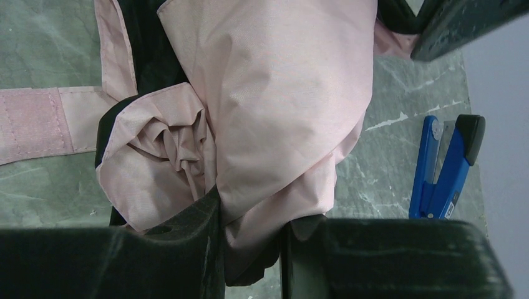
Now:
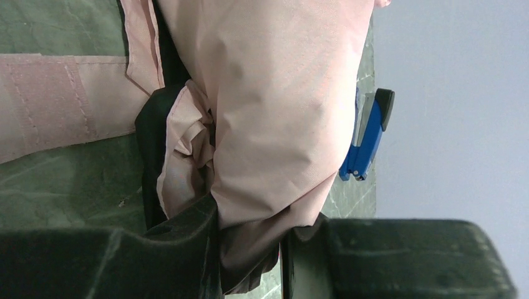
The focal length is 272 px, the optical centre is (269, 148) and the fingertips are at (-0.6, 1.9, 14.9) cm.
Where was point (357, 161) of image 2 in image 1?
[432, 201]
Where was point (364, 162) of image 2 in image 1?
[442, 203]
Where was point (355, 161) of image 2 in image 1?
[430, 201]
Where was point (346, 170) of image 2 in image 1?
[418, 212]
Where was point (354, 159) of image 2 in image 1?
[429, 200]
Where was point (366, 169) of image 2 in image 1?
[445, 211]
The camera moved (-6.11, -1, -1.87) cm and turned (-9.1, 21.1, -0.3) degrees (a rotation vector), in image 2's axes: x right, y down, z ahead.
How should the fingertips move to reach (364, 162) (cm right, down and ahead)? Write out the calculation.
In image 1: (442, 203)
Lens distortion: small
Without the rotation = (442, 203) rotated by (9.1, -21.1, 0.3) degrees = (322, 155)
Disparity in x = 322 - 364 = -42 px
Pixels from centre = 322 - 269 = 53 px
Depth = (focal length * move right - pixels from centre * move ahead) / disparity = (272 * (-6.11) - 53 * (-1.87)) / (-42) = (-1661.92 - (-99.11)) / (-42) = -1562.81 / (-42) = 37.2 cm
Right of the camera = (x - centre x) * depth / focal length = (364 - 269) * 37.2 / 272 = 13.0 cm
Down from the camera = (y - centre y) * depth / focal length = (162 - 148) * 37.2 / 272 = 1.9 cm
From the fingertips = (right, down, depth) - fingertips = (13.0, 1.9, 37.2) - (-0.6, 1.9, 14.9) = (13.6, 0.0, 22.3) cm
Is that point where the fingertips would close? no
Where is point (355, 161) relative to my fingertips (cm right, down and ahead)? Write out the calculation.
In image 1: (430, 201)
Lens distortion: small
Without the rotation = (430, 201) rotated by (9.1, -21.1, 0.3) degrees = (313, 153)
Disparity in x = 313 - 355 = -42 px
Pixels from centre = 313 - 269 = 44 px
Depth = (focal length * move right - pixels from centre * move ahead) / disparity = (272 * (-6.11) - 44 * (-1.87)) / (-42) = (-1661.92 - (-82.28)) / (-42) = -1579.64 / (-42) = 37.6 cm
Right of the camera = (x - centre x) * depth / focal length = (355 - 269) * 37.6 / 272 = 11.9 cm
Down from the camera = (y - centre y) * depth / focal length = (161 - 148) * 37.6 / 272 = 1.8 cm
From the fingertips = (right, down, depth) - fingertips = (11.9, 1.8, 37.6) - (-0.6, 1.9, 14.9) = (12.5, -0.1, 22.7) cm
Is that point where the fingertips would close? no
